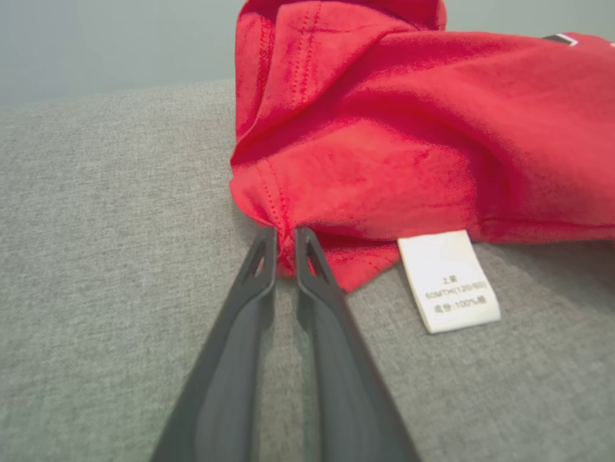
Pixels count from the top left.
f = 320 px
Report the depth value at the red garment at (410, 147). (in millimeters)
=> approximately 116 mm
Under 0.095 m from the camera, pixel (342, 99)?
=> no
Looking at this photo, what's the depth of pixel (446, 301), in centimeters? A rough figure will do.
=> approximately 11 cm
